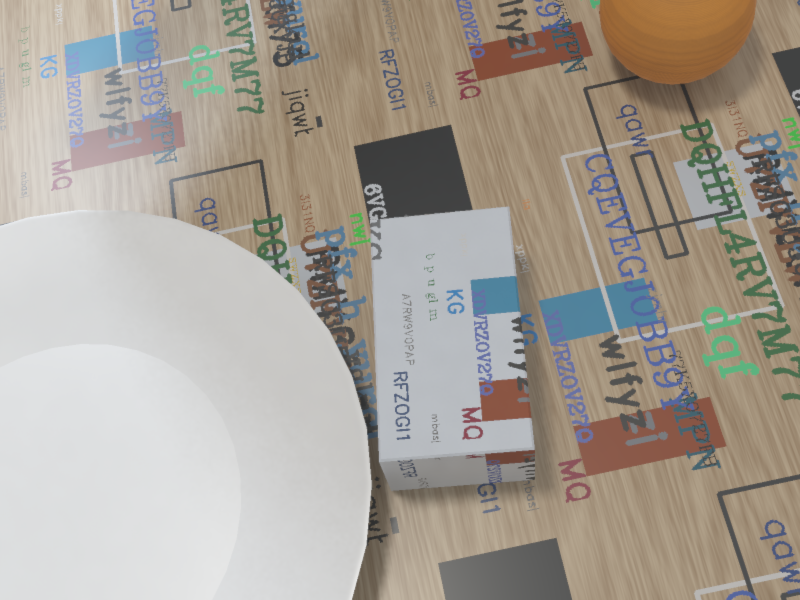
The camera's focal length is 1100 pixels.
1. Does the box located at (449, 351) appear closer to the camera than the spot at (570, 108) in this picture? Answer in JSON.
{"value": true}
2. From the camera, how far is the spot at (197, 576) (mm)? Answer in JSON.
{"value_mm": 420}
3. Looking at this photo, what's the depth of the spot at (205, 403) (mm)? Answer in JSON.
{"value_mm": 451}
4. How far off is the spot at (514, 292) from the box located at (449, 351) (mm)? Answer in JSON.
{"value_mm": 35}
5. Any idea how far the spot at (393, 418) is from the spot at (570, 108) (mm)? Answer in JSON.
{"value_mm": 182}
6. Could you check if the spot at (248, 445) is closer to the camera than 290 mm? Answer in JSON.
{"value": false}
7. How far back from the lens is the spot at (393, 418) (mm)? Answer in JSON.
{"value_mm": 403}
